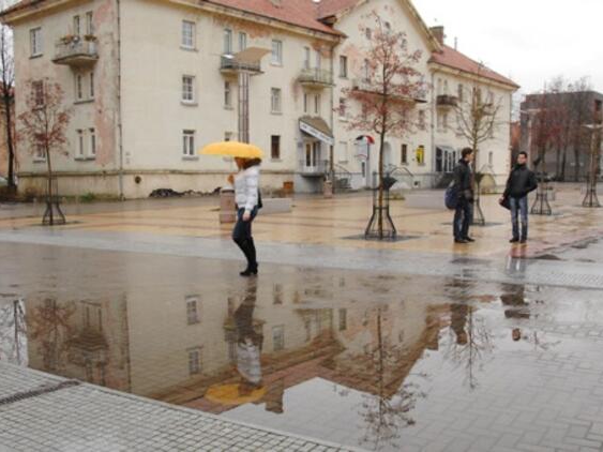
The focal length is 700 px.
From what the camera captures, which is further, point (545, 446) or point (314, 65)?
point (314, 65)

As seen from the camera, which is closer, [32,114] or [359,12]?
[32,114]

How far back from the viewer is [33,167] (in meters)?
42.0

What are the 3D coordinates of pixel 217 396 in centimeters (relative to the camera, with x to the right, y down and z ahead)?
(-60, 123, 502)

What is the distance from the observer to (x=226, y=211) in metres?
20.3

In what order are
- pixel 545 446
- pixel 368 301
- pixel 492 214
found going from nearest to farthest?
pixel 545 446
pixel 368 301
pixel 492 214

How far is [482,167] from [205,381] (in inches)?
2380

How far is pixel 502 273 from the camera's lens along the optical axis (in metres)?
10.6

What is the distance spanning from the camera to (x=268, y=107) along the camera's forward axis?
4419cm

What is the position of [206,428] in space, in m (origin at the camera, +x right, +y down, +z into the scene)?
(-0.58, 1.24, 4.24)

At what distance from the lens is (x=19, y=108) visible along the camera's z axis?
43.0 meters

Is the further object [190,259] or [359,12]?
[359,12]

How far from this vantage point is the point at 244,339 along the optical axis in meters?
6.76

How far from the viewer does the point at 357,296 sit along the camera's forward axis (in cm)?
894

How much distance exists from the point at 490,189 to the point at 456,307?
36725 millimetres

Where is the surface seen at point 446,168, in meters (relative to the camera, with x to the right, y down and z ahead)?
(12.73, -5.05, 61.58)

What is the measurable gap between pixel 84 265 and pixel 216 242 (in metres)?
3.73

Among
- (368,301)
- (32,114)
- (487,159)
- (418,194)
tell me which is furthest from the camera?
(487,159)

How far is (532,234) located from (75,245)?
1052cm

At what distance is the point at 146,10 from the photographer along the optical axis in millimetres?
36673

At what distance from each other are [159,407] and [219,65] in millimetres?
37655

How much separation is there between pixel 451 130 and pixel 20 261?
2110 inches

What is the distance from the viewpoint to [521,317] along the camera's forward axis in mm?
7523
